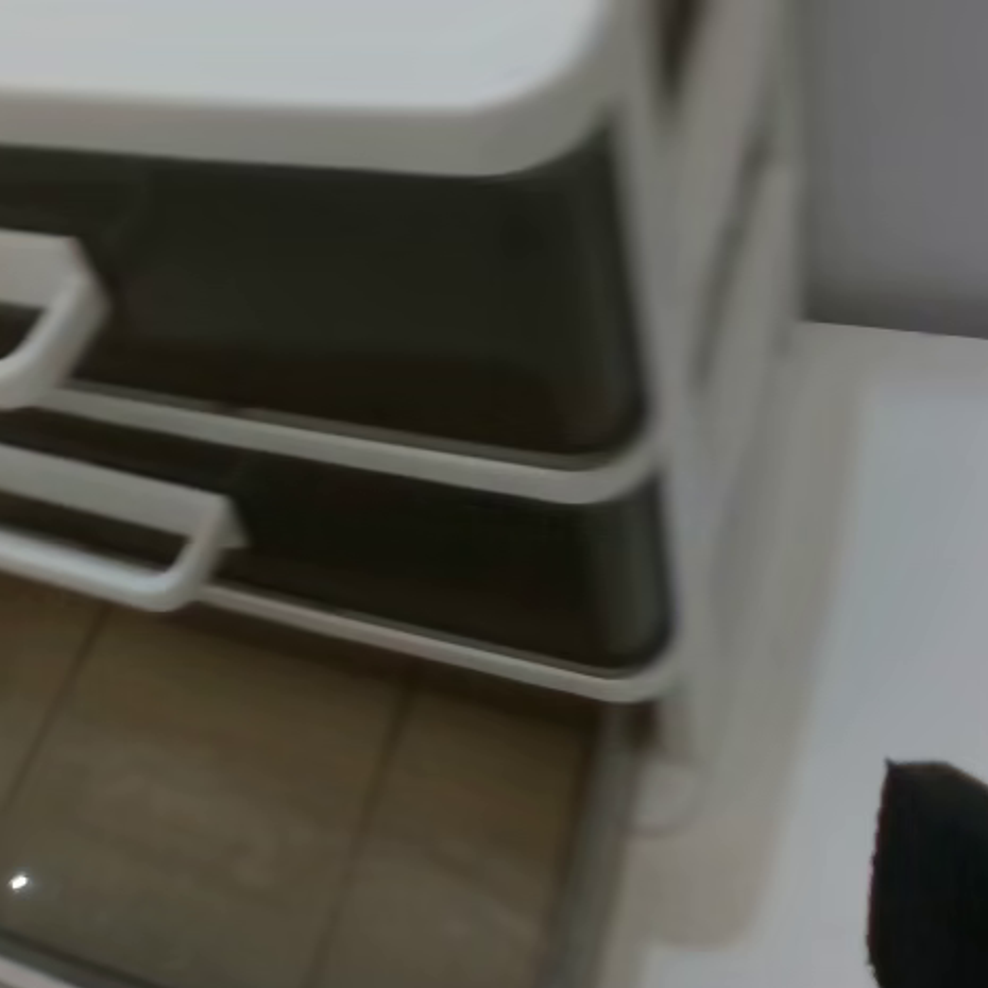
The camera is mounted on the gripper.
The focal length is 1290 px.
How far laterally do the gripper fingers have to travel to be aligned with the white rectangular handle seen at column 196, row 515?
Relative to the jaws, the side-to-side position of the white rectangular handle seen at column 196, row 515 is 4 cm to the left.

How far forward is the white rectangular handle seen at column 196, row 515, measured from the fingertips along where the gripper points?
Moving straight along its axis, the tool tip reaches the level of the white rectangular handle seen at column 196, row 515 after 25 cm.

